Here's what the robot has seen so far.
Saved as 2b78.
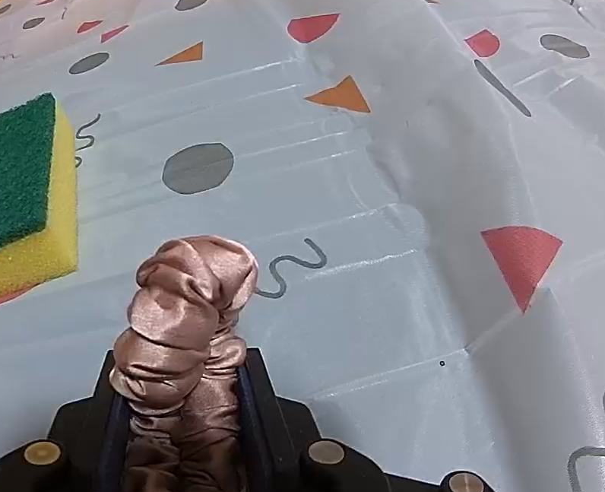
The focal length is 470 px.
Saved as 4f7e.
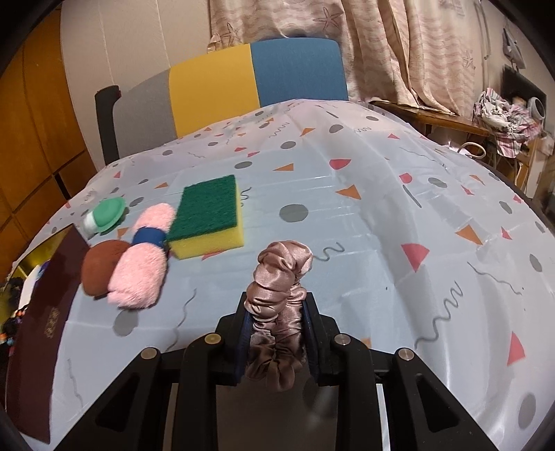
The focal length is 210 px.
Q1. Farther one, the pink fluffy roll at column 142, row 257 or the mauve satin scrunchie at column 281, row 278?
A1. pink fluffy roll

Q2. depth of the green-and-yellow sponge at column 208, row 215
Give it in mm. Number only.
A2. 193

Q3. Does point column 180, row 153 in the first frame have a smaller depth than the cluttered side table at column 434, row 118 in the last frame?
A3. Yes.

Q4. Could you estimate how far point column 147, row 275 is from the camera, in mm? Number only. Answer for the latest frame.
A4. 147

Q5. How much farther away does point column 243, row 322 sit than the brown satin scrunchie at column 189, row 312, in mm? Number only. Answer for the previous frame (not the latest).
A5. 47

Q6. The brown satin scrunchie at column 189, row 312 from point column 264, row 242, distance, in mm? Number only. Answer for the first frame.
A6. 70

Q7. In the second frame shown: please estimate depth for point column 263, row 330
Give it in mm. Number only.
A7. 94

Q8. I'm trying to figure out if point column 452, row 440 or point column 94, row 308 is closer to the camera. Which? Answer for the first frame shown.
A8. point column 452, row 440

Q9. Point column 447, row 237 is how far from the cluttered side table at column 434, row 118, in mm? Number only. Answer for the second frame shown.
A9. 726

